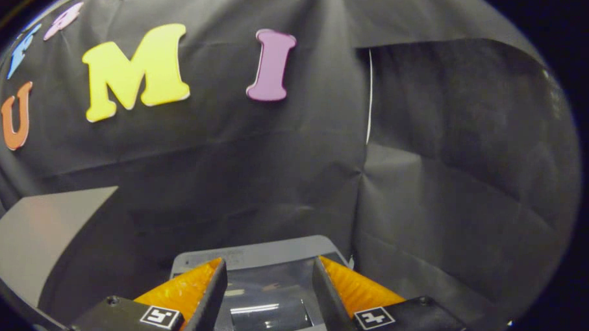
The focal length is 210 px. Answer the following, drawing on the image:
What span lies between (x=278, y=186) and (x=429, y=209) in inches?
22.26

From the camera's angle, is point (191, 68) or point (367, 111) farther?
point (367, 111)

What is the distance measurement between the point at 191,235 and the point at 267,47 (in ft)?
2.845

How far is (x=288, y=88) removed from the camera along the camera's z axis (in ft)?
2.223

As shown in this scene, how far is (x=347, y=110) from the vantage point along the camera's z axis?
2.315ft

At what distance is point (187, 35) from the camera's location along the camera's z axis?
453mm

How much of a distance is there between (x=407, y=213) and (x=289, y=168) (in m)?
0.477

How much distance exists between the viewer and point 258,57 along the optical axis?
58.3cm

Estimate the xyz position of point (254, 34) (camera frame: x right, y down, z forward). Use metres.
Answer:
(-0.115, -0.494, 0.541)

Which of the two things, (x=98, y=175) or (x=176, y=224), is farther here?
(x=176, y=224)

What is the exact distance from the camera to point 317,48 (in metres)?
0.629

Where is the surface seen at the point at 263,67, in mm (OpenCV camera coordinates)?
(-90, -368, 602)

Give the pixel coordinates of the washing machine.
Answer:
(262, 307)

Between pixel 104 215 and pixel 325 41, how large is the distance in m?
0.836

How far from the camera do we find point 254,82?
24.31 inches

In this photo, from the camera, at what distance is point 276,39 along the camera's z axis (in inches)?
22.61

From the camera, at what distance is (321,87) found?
2.250 feet

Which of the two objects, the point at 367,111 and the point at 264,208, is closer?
the point at 367,111
